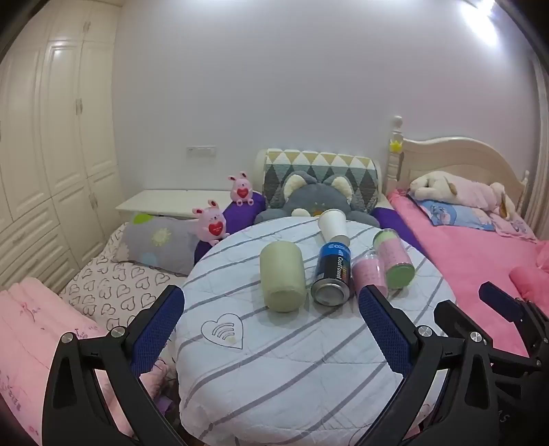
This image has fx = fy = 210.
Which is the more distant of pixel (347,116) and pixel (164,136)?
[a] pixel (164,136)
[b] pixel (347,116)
[a]
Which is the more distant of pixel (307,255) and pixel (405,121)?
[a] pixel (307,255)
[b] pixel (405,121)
[b]
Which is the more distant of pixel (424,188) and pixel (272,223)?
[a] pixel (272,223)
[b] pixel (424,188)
[b]
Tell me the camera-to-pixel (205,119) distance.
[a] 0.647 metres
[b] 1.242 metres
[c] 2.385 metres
[b]
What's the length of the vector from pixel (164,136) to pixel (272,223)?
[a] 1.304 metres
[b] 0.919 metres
[a]
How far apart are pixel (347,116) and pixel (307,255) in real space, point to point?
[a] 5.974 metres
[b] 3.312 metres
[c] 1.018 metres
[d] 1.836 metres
[c]
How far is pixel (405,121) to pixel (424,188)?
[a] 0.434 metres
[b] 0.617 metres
[a]
